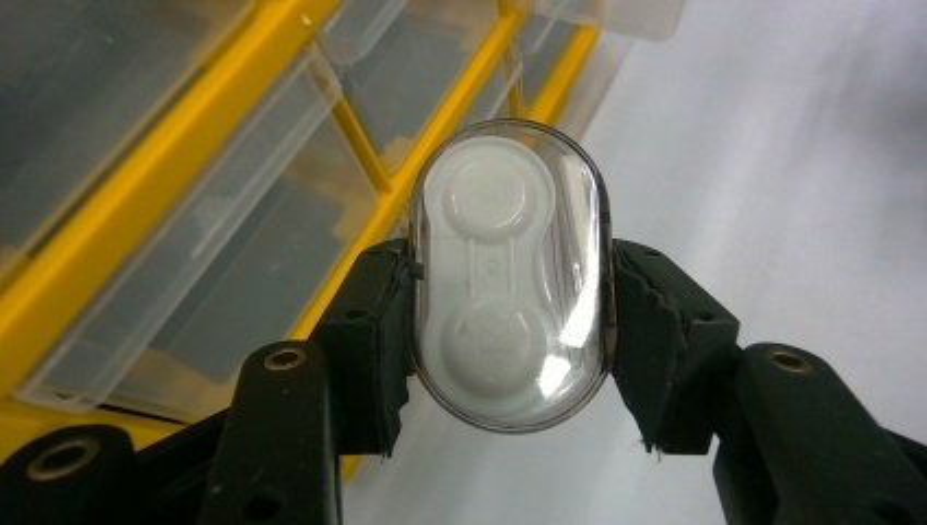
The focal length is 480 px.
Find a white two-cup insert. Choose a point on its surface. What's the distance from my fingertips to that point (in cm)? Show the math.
Where the fingertips would meet: at (504, 294), depth ≈ 11.4 cm
White two-cup insert: at (508, 274), depth ≈ 8.3 cm
Forward = object depth - fingertip depth = 8.3 - 11.4 = -3.1 cm
Right of the fingertips ≈ -0.2 cm
Down from the fingertips ≈ -0.5 cm
Distance = √(forward² + right² + down²) = √((-3.1)² + (-0.2)² + (-0.5)²) = 3.1 cm
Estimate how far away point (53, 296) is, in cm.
10.6
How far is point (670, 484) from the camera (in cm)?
25.0
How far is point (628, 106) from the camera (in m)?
0.364
